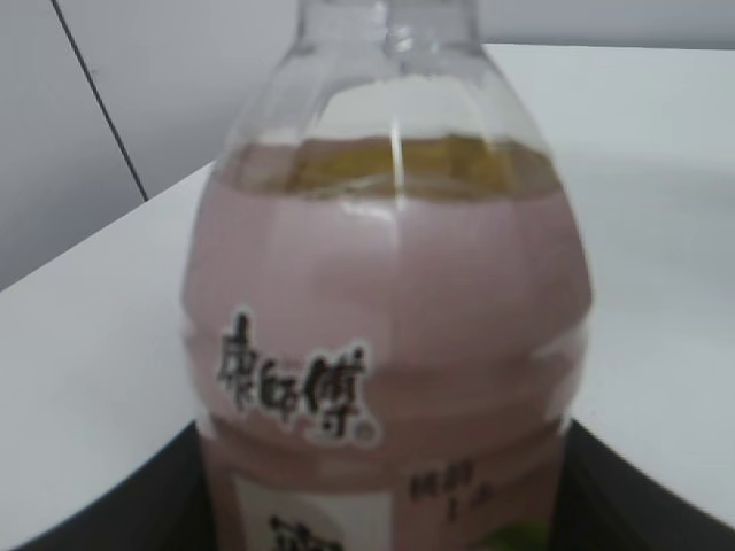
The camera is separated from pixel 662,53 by 53.9 cm.
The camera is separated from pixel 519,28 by 66.1 cm.
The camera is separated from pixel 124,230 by 46.0 cm.
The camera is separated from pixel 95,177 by 53.6 cm.
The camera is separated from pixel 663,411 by 23.9 cm.
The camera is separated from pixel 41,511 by 25.7 cm.
